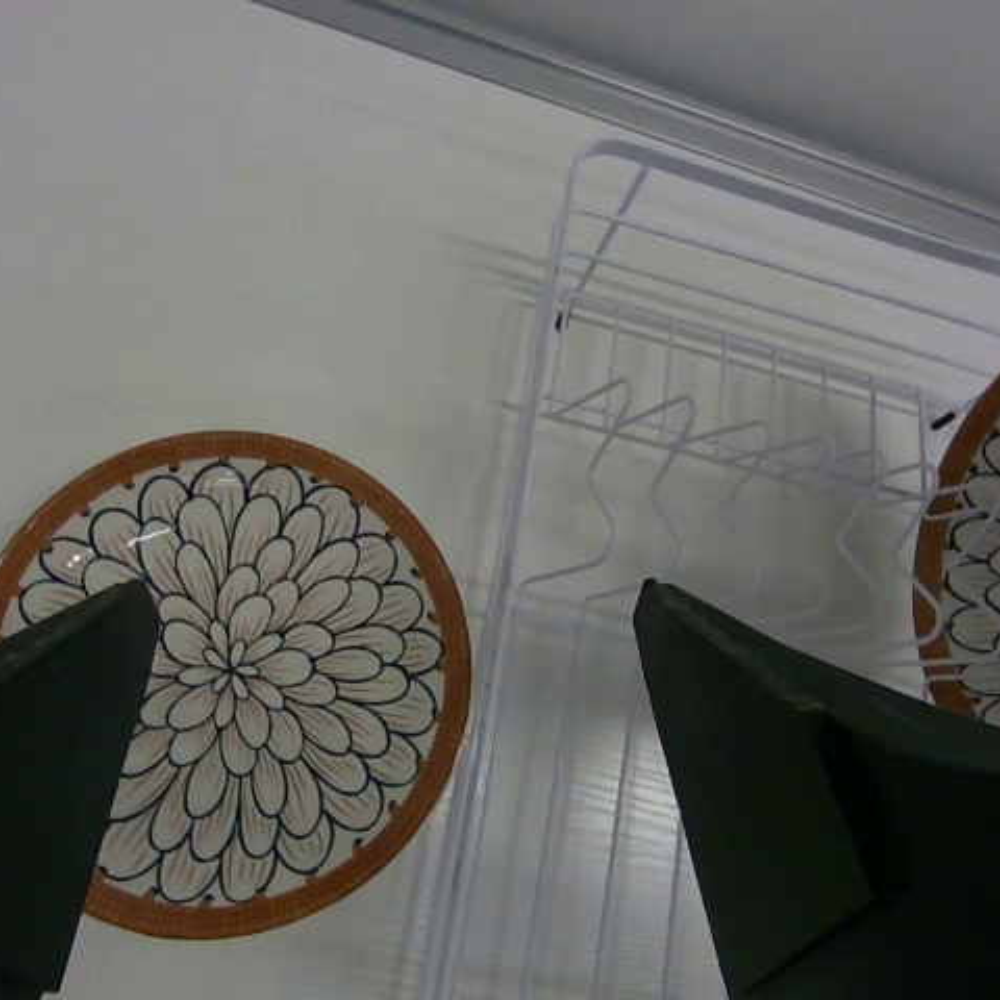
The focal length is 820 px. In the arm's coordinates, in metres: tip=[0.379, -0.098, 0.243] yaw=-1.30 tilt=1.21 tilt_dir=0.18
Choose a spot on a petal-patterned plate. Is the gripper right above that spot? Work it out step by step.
Petal-patterned plate: at (301, 723)
Where the gripper would land: (300, 708)
Gap right in the picture ≈ 0.000 m
Gap up in the picture ≈ -0.006 m
Picture right, in the arm's axes = (cos(yaw), sin(yaw)) = (cos(-1.30), sin(-1.30)) = (0.267, -0.964)
Picture up, in the arm's axes = (-sin(yaw), cos(yaw)) = (0.964, 0.267)
Move = gap right × picture right + gap up × picture up = 0.000 × (0.267, -0.964) + (-0.006) × (0.964, 0.267) = (-0.006, -0.002) m
New position = tip + move = (0.379, -0.098) + (-0.006, -0.002) = (0.373, -0.100) m
Distance to move = √((-0.006)² + (-0.002)²) = 0.006 m
Lined up (within 0.02 m)? 0.006 < 0.02, so yes
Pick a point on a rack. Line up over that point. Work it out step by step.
Rack: at (740, 407)
Where the gripper would land: (300, 708)
Gap right in the picture ≈ 0.239 m
Gap up in the picture ≈ 0.165 m
Picture right, in the arm's axes = (cos(yaw), sin(yaw)) = (cos(-1.30), sin(-1.30)) = (0.267, -0.964)
Picture up, in the arm's axes = (-sin(yaw), cos(yaw)) = (0.964, 0.267)
Move = gap right × picture right + gap up × picture up = 0.239 × (0.267, -0.964) + 0.165 × (0.964, 0.267) = (0.223, -0.186) m
New position = tip + move = (0.379, -0.098) + (0.223, -0.186) = (0.602, -0.284) m
Distance to move = √(0.223² + (-0.186)²) = 0.290 m
Lined up before moving (within 0.02 m)? 0.290 ≥ 0.02, so no
